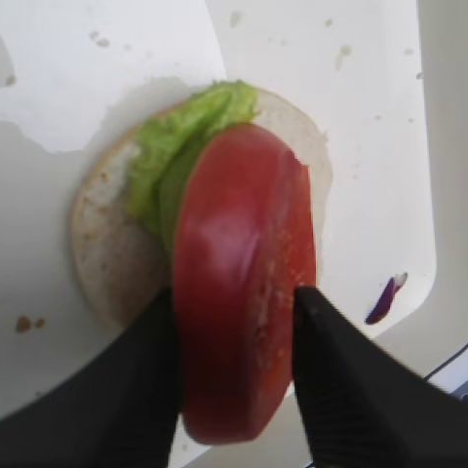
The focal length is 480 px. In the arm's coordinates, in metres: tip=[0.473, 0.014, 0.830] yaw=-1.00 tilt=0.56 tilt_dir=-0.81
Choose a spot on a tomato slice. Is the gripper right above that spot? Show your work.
Tomato slice: at (244, 248)
Where the gripper would land: (173, 268)
Offset right in the image: about -0.012 m, after correcting for the viewing angle (in raw pixels, the point is right of the landing spot)
Offset up in the image: about 0.028 m
Image right, in the arm's axes = (cos(yaw), sin(yaw)) = (cos(-1.00), sin(-1.00)) = (0.540, -0.841)
Image up, in the arm's axes = (-sin(yaw), cos(yaw)) = (0.841, 0.540)
Move = offset right * image right + offset up * image up = -0.012 * (0.540, -0.841) + 0.028 * (0.841, 0.540) = (0.017, 0.025) m
New position = tip + move = (0.473, 0.014) + (0.017, 0.025) = (0.490, 0.039) m
Length of the move = sqrt(0.017^2 + 0.025^2) = 0.030 m
Lined up (within 0.02 m)? 0.030 >= 0.02, so no
